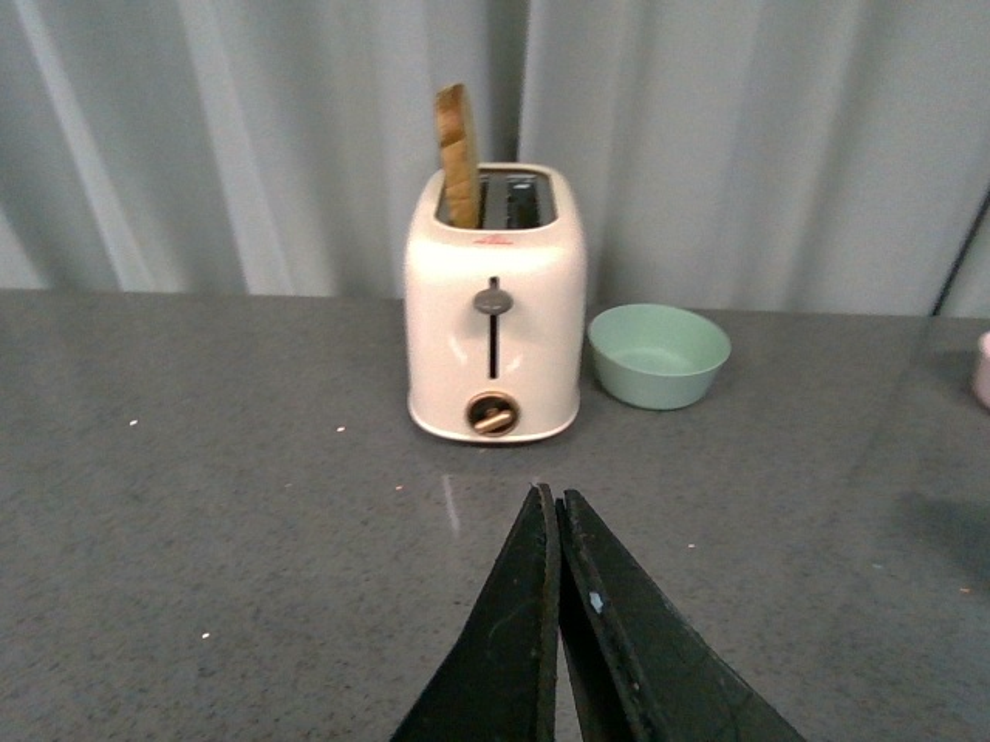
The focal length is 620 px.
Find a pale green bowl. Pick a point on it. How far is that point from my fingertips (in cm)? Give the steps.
Where the fingertips would meet: pixel (548, 509), depth ≈ 10.2 cm
Pale green bowl: pixel (658, 354), depth ≈ 59.6 cm
Ahead = object depth - fingertip depth = 59.6 - 10.2 = 49.4 cm
Right of the fingertips ≈ 14.9 cm
Down from the fingertips ≈ -4.6 cm
Straight-line distance = √(ahead² + right² + down²) = √(49.4² + 14.9² + (-4.6)²) = 51.8 cm
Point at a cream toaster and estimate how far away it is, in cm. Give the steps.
Position in the image: (492, 289)
Opposite edges: (406, 303), (583, 303)
Span in the image = 583 - 406 = 177 px
Real span ≈ 12.1 cm
Distance from the camera = focal length · real span / span in the image = 620 · 12.1 / 177 = 42.4 cm
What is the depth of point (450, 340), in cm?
41.8
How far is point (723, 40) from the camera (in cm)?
52.6
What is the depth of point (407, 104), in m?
0.554
